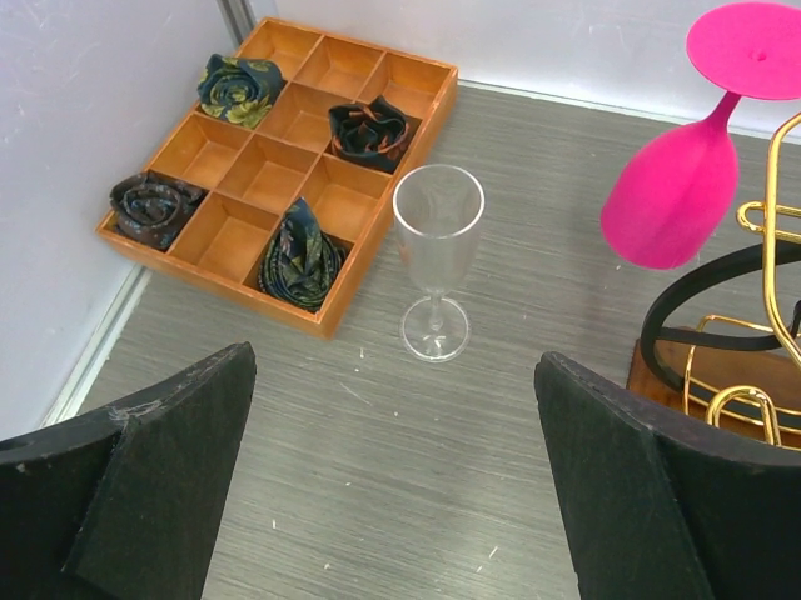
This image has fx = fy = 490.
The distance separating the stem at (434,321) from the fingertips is 13.0in.
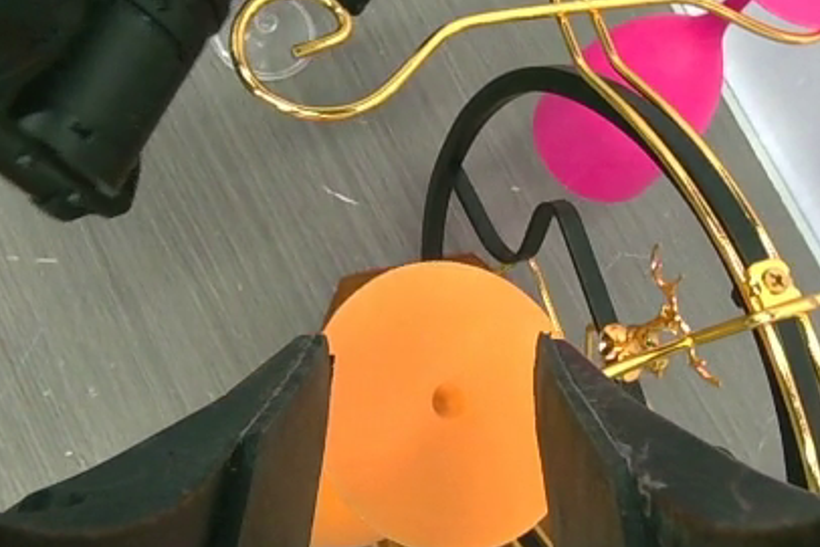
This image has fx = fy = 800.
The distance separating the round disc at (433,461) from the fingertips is 2.6in.
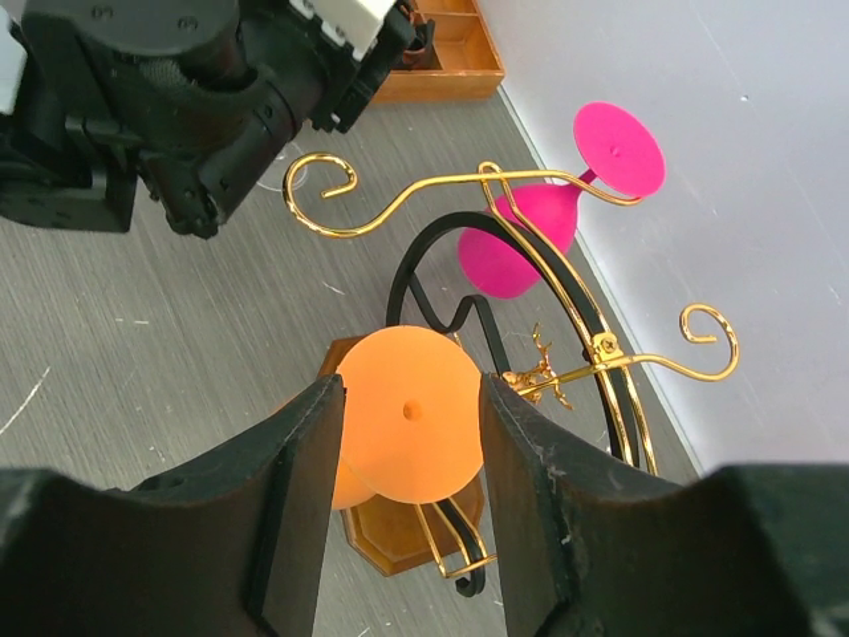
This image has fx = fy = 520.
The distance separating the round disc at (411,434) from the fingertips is 2.7in.
